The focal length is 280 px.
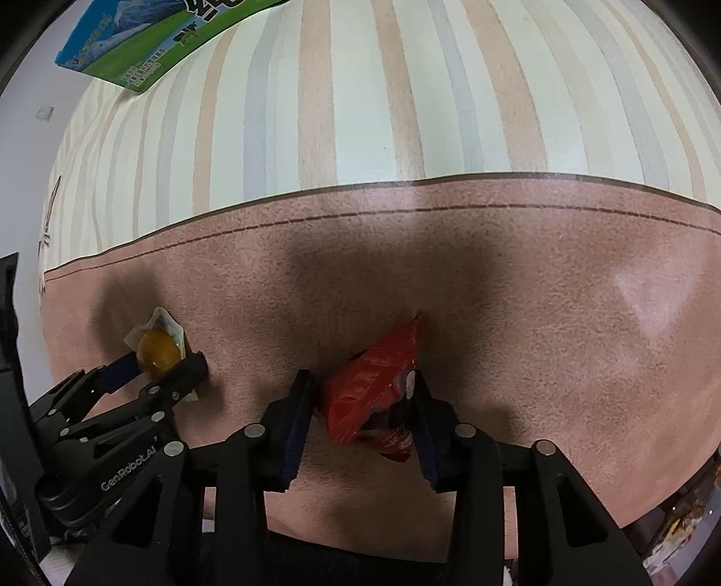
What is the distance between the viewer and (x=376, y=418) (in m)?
0.09

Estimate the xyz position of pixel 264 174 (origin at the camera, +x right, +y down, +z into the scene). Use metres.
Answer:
(-0.042, -0.060, 0.111)

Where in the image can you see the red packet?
(373, 397)

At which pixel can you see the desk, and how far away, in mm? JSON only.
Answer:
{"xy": [563, 315], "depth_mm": 87}

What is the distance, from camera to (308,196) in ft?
0.36

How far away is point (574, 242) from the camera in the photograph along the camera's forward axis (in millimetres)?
81

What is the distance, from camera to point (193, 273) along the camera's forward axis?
0.443ft

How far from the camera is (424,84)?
8.3 cm

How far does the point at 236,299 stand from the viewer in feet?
0.42

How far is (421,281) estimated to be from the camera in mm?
103

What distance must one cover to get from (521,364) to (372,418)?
0.06 meters

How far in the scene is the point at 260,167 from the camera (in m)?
0.11

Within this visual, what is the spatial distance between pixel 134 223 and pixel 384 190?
0.576 ft

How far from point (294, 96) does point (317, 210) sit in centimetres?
5.8

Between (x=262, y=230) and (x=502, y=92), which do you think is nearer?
(x=502, y=92)

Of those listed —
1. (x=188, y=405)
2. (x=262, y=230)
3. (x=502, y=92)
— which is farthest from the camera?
(x=188, y=405)

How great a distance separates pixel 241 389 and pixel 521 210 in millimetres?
158

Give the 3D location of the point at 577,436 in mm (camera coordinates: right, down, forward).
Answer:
(100, 60, 88)

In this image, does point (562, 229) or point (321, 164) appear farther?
point (321, 164)
